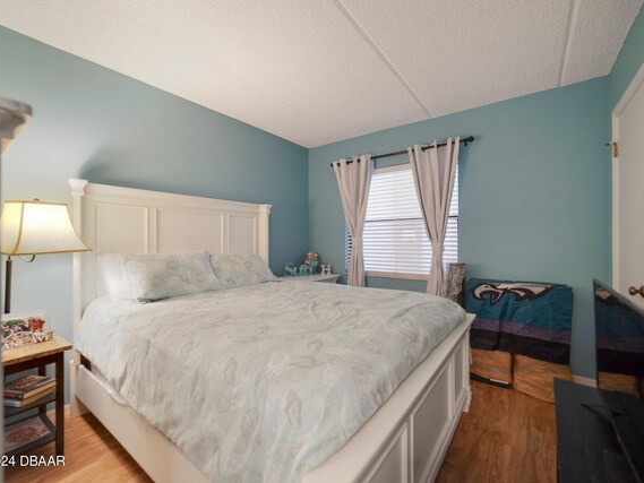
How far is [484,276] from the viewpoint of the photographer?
2.76 m

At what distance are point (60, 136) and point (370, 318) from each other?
7.88 feet

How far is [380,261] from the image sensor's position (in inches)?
137

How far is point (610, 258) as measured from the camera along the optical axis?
216cm

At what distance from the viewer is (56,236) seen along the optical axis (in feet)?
5.74

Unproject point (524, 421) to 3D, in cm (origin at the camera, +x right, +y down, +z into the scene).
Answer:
(137, 121, 188)

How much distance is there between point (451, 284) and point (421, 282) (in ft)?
1.62

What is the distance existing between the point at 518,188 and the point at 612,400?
7.01 feet

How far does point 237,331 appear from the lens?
4.17 feet

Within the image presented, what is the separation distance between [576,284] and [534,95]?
170 cm

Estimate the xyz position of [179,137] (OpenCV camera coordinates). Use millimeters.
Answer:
(-1305, -961, 2737)

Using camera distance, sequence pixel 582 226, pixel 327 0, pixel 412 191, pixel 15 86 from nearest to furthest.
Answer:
pixel 327 0, pixel 15 86, pixel 582 226, pixel 412 191

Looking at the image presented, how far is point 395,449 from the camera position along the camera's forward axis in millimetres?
982

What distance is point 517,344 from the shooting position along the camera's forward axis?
7.46 ft

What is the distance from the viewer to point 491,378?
93.6 inches

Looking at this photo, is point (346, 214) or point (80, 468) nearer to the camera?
point (80, 468)

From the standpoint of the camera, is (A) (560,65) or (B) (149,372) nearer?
(B) (149,372)

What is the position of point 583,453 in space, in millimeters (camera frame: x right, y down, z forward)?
(846, 683, 887)

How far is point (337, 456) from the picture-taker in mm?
780

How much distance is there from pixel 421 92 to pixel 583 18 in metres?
1.12

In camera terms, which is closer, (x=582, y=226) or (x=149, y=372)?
(x=149, y=372)

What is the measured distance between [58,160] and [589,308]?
4.15 meters

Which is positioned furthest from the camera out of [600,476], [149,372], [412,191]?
[412,191]
